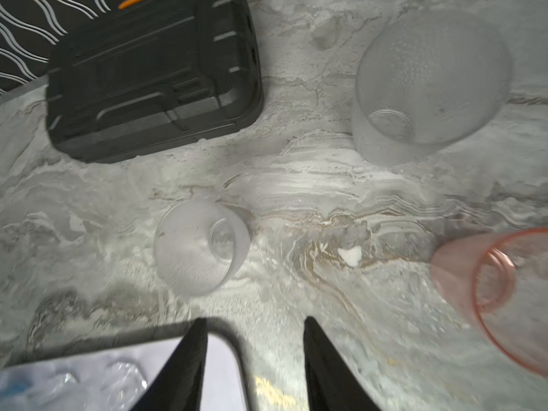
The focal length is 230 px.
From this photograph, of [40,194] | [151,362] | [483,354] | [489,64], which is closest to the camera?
[489,64]

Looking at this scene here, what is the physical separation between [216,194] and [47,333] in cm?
29.9

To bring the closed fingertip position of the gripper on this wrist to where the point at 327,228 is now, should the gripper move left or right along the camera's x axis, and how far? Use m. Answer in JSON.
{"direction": "right", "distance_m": 0.060}

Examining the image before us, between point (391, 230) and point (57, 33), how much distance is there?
53.5 cm

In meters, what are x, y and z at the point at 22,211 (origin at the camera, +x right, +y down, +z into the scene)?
(-0.382, 0.009, 0.320)

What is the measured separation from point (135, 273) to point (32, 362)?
192mm

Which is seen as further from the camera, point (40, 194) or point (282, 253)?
point (40, 194)

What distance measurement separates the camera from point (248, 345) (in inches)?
9.48

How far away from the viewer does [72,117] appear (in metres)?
0.233

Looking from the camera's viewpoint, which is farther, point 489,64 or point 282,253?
point 282,253

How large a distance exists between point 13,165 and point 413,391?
0.586 meters

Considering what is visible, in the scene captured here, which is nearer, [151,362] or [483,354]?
[483,354]

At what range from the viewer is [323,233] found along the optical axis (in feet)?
0.777

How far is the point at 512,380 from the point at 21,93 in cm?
70.4

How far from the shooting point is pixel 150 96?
21.4 cm

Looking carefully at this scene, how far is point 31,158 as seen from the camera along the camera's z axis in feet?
1.071

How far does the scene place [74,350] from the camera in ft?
0.920

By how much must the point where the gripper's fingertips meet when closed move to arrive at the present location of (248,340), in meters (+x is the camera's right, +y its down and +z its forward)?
(-0.021, 0.083, 0.146)

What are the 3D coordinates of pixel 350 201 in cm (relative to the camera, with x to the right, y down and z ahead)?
(7.4, -0.4, 23.5)

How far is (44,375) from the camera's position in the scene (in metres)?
0.281

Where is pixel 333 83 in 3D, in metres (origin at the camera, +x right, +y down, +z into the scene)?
(0.062, -0.121, 0.249)

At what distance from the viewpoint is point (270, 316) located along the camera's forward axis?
0.786 feet

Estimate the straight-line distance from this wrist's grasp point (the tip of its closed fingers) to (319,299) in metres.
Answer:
0.150

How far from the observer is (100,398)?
265mm

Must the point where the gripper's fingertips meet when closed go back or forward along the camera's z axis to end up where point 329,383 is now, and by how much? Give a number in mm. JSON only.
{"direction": "back", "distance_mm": 29}

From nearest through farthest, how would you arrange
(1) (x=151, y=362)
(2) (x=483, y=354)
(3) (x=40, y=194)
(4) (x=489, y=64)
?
1. (4) (x=489, y=64)
2. (2) (x=483, y=354)
3. (1) (x=151, y=362)
4. (3) (x=40, y=194)

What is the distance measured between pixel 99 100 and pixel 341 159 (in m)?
0.260
